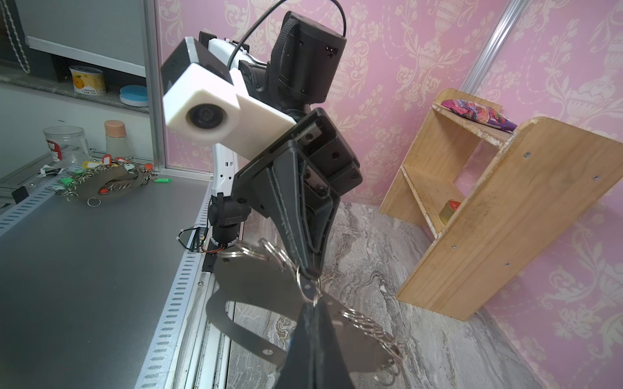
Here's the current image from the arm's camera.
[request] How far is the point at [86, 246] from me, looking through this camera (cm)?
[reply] 47.2
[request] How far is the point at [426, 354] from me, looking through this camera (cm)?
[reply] 49.2
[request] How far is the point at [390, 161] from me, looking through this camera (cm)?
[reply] 93.2
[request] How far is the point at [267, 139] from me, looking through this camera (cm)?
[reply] 17.9
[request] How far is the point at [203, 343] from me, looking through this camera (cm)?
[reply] 39.6
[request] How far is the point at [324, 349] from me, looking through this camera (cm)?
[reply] 6.8
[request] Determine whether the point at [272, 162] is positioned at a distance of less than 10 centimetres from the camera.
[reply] No
